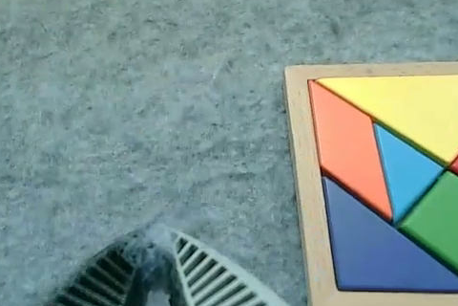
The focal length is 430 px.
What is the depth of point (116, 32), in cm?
25.0
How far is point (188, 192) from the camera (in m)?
0.194
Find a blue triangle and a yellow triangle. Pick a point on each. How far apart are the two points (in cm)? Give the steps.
Blue triangle: pixel (410, 173), depth ≈ 17.8 cm
Yellow triangle: pixel (438, 111), depth ≈ 19.1 cm
Gap in the image plane ≈ 3.3 cm
Depth gap = 19.1 − 17.8 = 1.3 cm
Straight-line distance = √(gap in the image plane² + depth gap²) = √(3.3² + 1.3²) = 3.5 cm
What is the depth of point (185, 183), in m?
0.196
